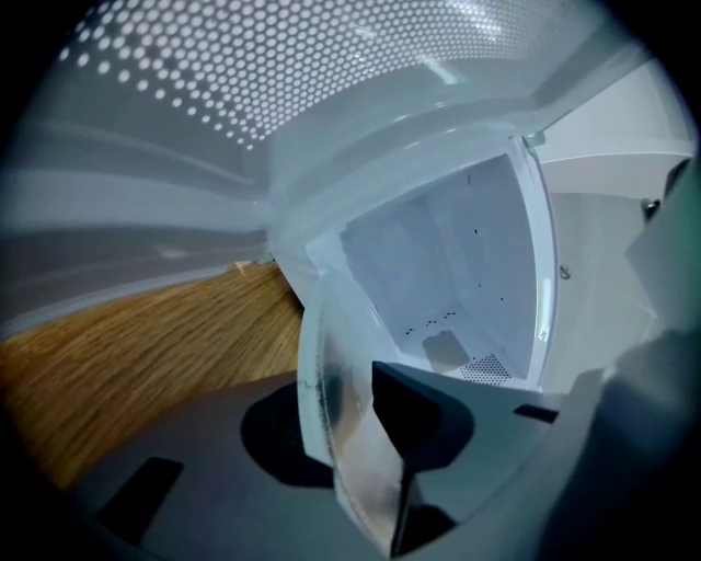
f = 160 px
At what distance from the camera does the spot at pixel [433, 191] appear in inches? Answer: 10 in
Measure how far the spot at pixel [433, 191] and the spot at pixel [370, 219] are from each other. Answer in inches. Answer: 5 in
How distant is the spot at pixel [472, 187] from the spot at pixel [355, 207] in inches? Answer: 6 in
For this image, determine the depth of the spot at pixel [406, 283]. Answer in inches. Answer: 14 in
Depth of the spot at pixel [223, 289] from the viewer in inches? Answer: 3 in
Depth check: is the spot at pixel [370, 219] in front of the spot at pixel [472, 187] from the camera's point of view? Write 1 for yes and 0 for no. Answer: 0
